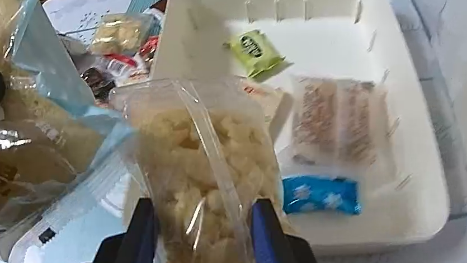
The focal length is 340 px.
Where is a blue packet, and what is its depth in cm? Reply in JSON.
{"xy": [306, 193], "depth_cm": 29.2}
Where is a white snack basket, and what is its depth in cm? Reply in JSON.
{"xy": [328, 17], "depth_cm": 41.8}
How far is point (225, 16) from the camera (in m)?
0.442
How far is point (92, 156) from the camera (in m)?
0.111
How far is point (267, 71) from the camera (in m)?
0.393
